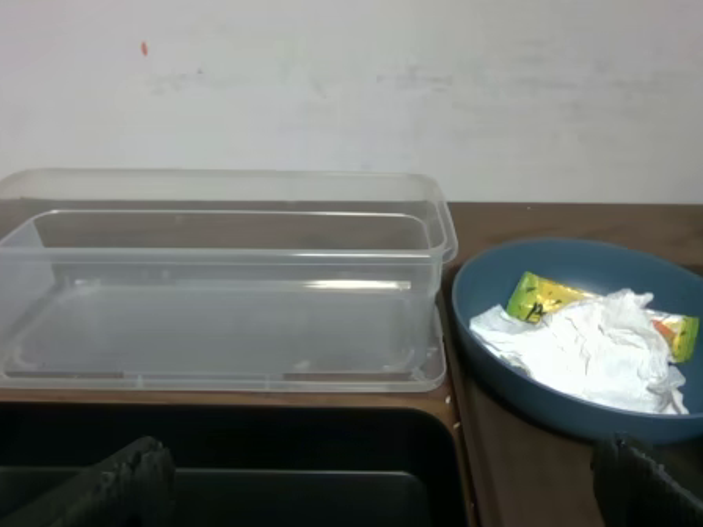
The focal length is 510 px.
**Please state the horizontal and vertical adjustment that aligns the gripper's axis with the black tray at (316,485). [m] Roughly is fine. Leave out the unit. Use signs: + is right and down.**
(-0.03, 0.15)

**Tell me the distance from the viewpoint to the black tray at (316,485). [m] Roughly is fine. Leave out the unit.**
0.28

